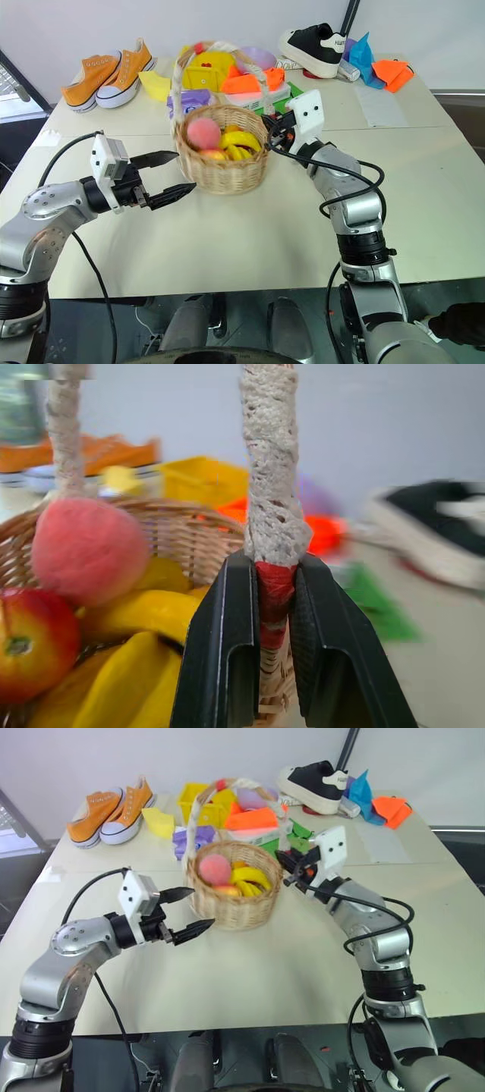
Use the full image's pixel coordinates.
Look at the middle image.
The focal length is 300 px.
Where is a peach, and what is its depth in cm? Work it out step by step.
Position in the image: (87, 550)
Edges: (68, 597), (109, 504)
Apparent size = sqrt((109 - 68)**2 + (597 - 504)**2) = 102 px
Physical size ~ 6.1 cm
Depth = focal length * physical size / apparent size = 300 * 6.1 / 102 = 17.9 cm
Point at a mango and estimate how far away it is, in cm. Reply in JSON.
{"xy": [27, 644], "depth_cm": 15.2}
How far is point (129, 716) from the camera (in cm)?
15.2
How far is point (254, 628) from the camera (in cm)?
6.0
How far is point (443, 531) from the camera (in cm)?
36.5
